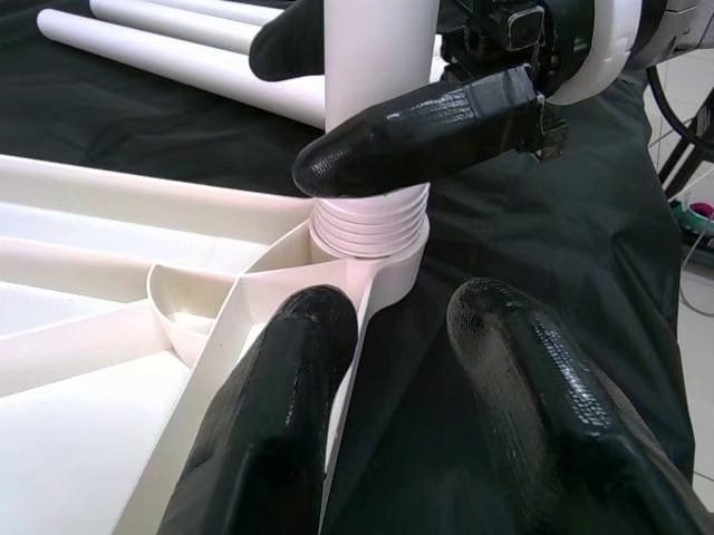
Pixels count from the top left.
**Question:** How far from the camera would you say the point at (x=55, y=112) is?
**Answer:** 295 mm

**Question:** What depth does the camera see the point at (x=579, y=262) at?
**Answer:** 236 mm

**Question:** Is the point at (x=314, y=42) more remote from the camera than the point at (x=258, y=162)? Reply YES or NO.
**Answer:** NO

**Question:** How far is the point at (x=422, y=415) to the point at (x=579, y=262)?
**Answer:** 127 mm

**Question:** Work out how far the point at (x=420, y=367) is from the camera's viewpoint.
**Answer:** 186 mm

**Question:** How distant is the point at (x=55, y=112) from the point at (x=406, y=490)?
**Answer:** 314 mm

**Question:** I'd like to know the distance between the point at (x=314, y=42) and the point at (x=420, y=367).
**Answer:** 138 mm

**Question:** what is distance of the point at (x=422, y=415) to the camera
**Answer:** 171 mm

